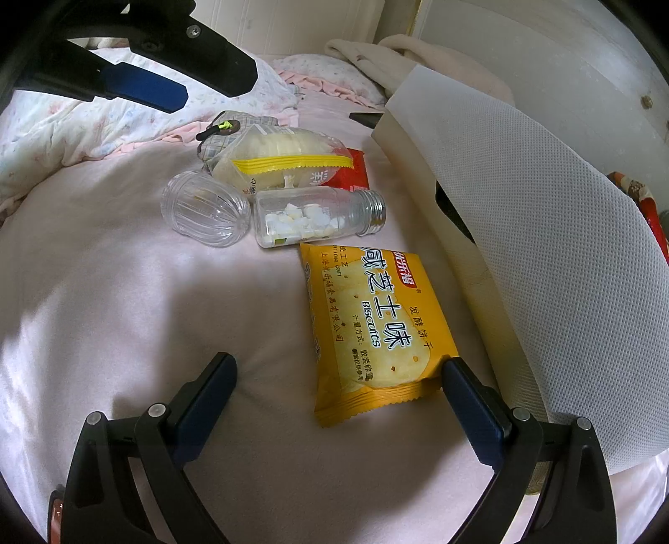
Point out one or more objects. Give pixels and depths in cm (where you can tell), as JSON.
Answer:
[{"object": "pale fabric storage box", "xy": [544, 234]}, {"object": "bagged bun", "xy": [276, 157], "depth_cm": 13.9}, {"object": "clear ribbed jar", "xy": [205, 214]}]

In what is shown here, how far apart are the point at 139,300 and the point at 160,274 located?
0.069ft

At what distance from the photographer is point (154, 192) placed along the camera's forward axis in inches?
6.78

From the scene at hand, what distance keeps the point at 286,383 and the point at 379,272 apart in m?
0.076

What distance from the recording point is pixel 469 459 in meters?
0.094

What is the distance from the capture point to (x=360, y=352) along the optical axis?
0.111m

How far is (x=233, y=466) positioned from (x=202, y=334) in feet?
0.210

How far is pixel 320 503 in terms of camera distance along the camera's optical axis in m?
0.075

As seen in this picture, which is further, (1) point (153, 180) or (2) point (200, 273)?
(1) point (153, 180)

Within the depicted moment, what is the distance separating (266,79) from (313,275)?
0.425 meters

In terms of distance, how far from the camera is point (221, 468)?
0.251ft

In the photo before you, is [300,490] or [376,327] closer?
[300,490]

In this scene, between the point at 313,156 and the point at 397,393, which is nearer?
the point at 397,393

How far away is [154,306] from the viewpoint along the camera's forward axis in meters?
0.113

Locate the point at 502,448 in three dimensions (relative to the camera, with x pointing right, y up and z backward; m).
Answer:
(0.050, -0.050, -0.055)

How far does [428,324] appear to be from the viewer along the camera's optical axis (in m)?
0.127

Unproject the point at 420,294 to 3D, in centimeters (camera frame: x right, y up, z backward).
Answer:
(4.5, -0.5, -13.9)

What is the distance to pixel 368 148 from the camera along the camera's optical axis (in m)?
0.308
